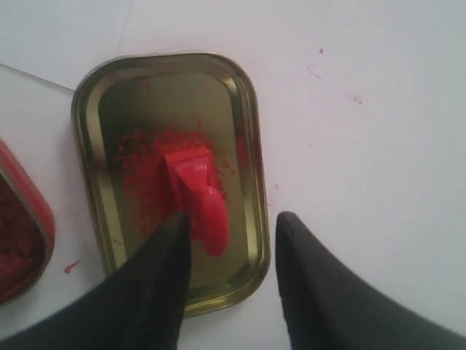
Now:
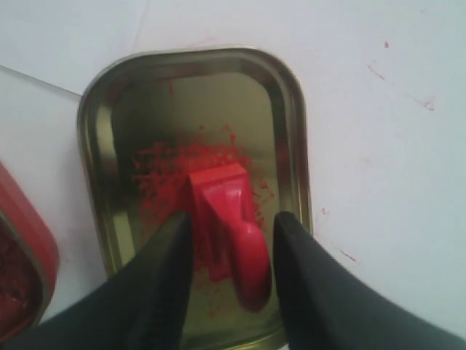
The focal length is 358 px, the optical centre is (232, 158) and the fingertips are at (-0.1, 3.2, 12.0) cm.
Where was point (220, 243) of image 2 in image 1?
[190, 209]
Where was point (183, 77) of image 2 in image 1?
[158, 76]
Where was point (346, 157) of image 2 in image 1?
[293, 142]
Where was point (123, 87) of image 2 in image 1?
[109, 84]
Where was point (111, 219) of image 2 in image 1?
[99, 192]
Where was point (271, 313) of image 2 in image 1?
[237, 270]
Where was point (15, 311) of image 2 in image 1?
[19, 268]
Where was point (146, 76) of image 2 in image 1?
[128, 75]
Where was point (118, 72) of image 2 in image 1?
[104, 71]
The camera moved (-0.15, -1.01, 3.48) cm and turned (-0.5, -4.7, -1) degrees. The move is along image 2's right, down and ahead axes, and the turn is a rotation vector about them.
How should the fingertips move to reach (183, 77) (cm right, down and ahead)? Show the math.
Same point in image 1: (158, 76)
Lens distortion: small
Corrected for the turn = (158, 76) rotated by (0.5, 4.7, 1) degrees = (190, 73)
Disparity in x = 190 - 183 = 7 px, too small to triangulate
Depth: about 13.5 cm
Right of the camera = (x - centre x) * depth / focal length = (183 - 232) * 13.5 / 358 = -1.8 cm
Down from the camera = (y - centre y) * depth / focal length = (77 - 158) * 13.5 / 358 = -3.1 cm
Offset = (right, down, depth) - fingertips = (-1.8, -3.1, 13.5) - (-0.1, 3.2, 12.0) = (-1.7, -6.3, 1.5) cm
Between the fingers? no
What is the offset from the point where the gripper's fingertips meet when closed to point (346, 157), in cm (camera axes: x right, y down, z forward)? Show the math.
Same point in image 1: (293, 142)
Lens distortion: small
Corrected for the turn = (293, 142) rotated by (0.5, 4.7, 1) degrees = (324, 140)
Disparity in x = 324 - 346 = -22 px
Pixels from centre = 324 - 232 = 92 px
Depth = (focal length * move right - pixels from centre * move ahead) / disparity = (358 * (-0.15) - 92 * 3.48) / (-22) = (-53.7 - 320.16) / (-22) = -373.86 / (-22) = 17.0 cm
Right of the camera = (x - centre x) * depth / focal length = (346 - 232) * 17.0 / 358 = 5.4 cm
Down from the camera = (y - centre y) * depth / focal length = (157 - 158) * 17.0 / 358 = 0.0 cm
Offset = (right, down, depth) - fingertips = (5.4, 0.0, 17.0) - (-0.1, 3.2, 12.0) = (5.5, -3.2, 5.0) cm
Between the fingers? no
